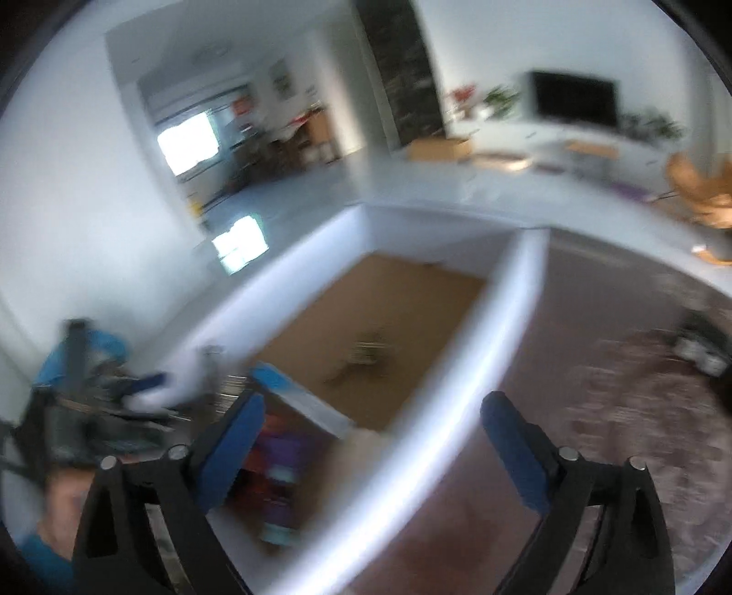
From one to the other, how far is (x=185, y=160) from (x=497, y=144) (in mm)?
4172

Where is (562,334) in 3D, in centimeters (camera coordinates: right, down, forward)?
(23.0, 2.4, 28.0)

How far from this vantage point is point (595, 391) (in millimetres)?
218

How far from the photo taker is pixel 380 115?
287.0cm

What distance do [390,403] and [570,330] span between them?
0.769ft

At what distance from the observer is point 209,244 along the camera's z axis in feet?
8.255

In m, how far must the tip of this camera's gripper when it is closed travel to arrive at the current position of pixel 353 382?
0.184

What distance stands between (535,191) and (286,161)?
10.991 feet

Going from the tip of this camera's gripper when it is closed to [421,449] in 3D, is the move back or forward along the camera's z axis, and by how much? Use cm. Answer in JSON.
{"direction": "forward", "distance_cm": 4.0}

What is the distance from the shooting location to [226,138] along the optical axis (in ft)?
11.258

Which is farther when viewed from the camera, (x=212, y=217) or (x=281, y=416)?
(x=212, y=217)

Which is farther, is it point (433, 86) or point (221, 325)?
point (433, 86)

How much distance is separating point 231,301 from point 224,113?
15.699 ft

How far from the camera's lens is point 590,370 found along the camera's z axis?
237 millimetres

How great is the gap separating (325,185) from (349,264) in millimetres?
2765

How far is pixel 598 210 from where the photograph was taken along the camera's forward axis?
1325mm

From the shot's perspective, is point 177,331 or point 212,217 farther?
point 212,217

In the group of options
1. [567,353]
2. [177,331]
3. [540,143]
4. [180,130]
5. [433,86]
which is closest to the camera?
[567,353]

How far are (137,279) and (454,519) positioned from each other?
6.363 feet

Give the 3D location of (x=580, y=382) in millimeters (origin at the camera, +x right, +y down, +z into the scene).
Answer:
(224, 73, 232)

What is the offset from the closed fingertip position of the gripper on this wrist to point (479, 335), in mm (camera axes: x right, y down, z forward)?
(83, -20, 76)

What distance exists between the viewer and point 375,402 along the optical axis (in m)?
0.283

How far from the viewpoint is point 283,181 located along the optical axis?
354.0cm

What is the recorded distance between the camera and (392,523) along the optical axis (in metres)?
0.194

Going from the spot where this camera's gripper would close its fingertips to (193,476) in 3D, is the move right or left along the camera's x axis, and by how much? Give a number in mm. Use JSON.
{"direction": "left", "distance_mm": 52}

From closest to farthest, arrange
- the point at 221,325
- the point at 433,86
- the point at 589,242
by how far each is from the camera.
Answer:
1. the point at 221,325
2. the point at 589,242
3. the point at 433,86

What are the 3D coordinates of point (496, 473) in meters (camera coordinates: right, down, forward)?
(0.112, 0.141, 0.203)
